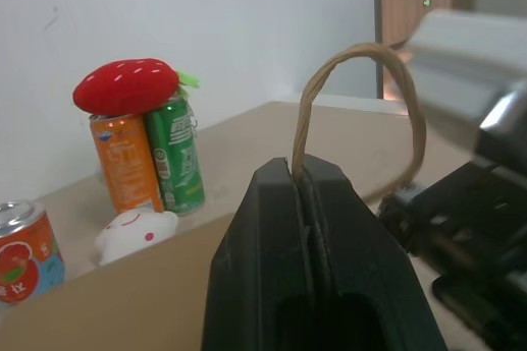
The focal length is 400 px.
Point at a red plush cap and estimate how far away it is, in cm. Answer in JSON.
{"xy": [124, 86], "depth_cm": 43.0}
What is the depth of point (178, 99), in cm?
48.2
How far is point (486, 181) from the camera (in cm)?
13.8
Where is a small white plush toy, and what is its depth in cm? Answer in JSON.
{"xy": [136, 229], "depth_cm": 40.9}
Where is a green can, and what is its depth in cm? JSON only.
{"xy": [169, 127], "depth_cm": 47.6}
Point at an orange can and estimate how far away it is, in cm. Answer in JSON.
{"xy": [119, 136], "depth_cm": 44.5}
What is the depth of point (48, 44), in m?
0.60
